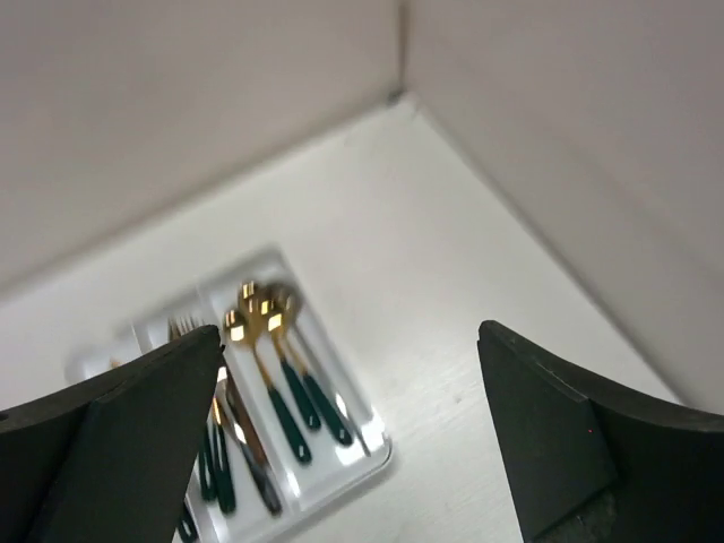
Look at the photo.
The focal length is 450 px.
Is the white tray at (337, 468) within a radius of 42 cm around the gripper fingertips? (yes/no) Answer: Yes
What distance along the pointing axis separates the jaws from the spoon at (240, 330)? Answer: Roughly 19 cm
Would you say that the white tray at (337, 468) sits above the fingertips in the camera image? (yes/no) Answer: No
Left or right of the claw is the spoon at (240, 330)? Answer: Left
